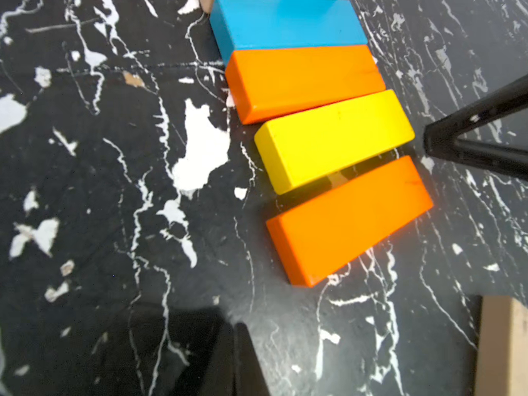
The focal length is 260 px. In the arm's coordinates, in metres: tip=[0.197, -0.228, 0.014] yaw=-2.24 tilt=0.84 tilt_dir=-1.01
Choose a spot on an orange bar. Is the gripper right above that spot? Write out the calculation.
Orange bar: at (328, 229)
Where the gripper would land: (230, 334)
Offset right in the image ≈ 0.038 m
Offset up in the image ≈ 0.038 m
Image right, in the arm's axes = (cos(yaw), sin(yaw)) = (cos(-2.24), sin(-2.24)) = (-0.620, -0.784)
Image up, in the arm's axes = (-sin(yaw), cos(yaw)) = (0.784, -0.620)
Move = offset right * image right + offset up * image up = 0.038 * (-0.620, -0.784) + 0.038 * (0.784, -0.620) = (0.006, -0.053) m
New position = tip + move = (0.197, -0.228) + (0.006, -0.053) = (0.203, -0.281) m
Distance to move = sqrt(0.006^2 + (-0.053)^2) = 0.053 m
Lined up (within 0.02 m)? 0.053 >= 0.02, so no
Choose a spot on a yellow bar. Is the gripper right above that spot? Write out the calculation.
Yellow bar: at (313, 143)
Where the gripper would land: (230, 334)
Offset right in the image ≈ 0.034 m
Offset up in the image ≈ 0.074 m
Image right, in the arm's axes = (cos(yaw), sin(yaw)) = (cos(-2.24), sin(-2.24)) = (-0.620, -0.784)
Image up, in the arm's axes = (-sin(yaw), cos(yaw)) = (0.784, -0.620)
Move = offset right * image right + offset up * image up = 0.034 * (-0.620, -0.784) + 0.074 * (0.784, -0.620) = (0.037, -0.073) m
New position = tip + move = (0.197, -0.228) + (0.037, -0.073) = (0.234, -0.301) m
Distance to move = sqrt(0.037^2 + (-0.073)^2) = 0.082 m
Lined up (within 0.02 m)? 0.082 >= 0.02, so no
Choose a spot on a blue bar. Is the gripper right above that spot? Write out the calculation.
Blue bar: at (254, 22)
Where the gripper would land: (230, 334)
Offset right in the image ≈ 0.006 m
Offset up in the image ≈ 0.130 m
Image right, in the arm's axes = (cos(yaw), sin(yaw)) = (cos(-2.24), sin(-2.24)) = (-0.620, -0.784)
Image up, in the arm's axes = (-sin(yaw), cos(yaw)) = (0.784, -0.620)
Move = offset right * image right + offset up * image up = 0.006 * (-0.620, -0.784) + 0.130 * (0.784, -0.620) = (0.098, -0.085) m
New position = tip + move = (0.197, -0.228) + (0.098, -0.085) = (0.295, -0.313) m
Distance to move = sqrt(0.098^2 + (-0.085)^2) = 0.130 m
Lined up (within 0.02 m)? 0.130 >= 0.02, so no
